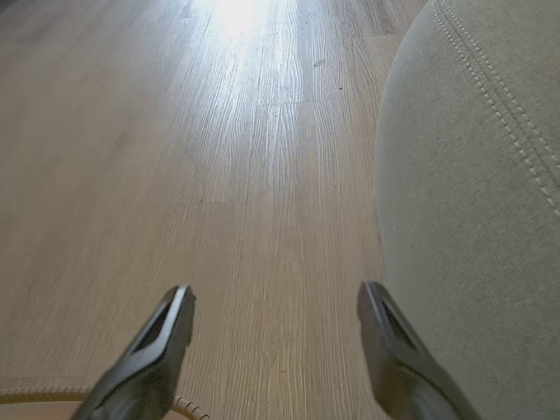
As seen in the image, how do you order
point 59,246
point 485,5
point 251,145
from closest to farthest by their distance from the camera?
point 485,5 < point 59,246 < point 251,145

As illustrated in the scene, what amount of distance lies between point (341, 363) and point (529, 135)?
0.345 meters

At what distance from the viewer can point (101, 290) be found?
0.582m

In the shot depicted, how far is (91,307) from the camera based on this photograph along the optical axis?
22.13 inches

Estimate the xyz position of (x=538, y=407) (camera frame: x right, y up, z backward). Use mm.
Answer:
(96, -74, -150)

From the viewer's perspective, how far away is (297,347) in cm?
48.5

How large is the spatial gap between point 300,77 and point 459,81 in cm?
72.7

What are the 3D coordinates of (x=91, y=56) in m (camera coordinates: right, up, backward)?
(-0.553, 0.451, -1.214)

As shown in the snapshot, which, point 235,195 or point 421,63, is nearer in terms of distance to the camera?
point 421,63

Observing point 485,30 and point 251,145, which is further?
point 251,145

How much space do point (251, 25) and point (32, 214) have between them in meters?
0.811

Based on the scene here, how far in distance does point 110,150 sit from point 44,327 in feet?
1.338

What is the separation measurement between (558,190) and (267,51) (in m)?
0.997

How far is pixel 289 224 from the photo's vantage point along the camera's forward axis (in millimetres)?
630

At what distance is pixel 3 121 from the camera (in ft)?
3.256

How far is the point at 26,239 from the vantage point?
0.682m

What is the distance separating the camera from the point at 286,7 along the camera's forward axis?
1281 millimetres

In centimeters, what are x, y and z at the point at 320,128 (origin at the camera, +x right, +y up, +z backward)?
(7.8, 15.6, -80.5)

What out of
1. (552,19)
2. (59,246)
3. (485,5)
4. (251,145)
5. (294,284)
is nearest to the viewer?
(552,19)

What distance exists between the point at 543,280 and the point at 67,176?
82.4 cm

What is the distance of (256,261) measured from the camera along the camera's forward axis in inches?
23.02

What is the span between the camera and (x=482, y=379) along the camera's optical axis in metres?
0.188

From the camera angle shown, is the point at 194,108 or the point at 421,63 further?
the point at 194,108
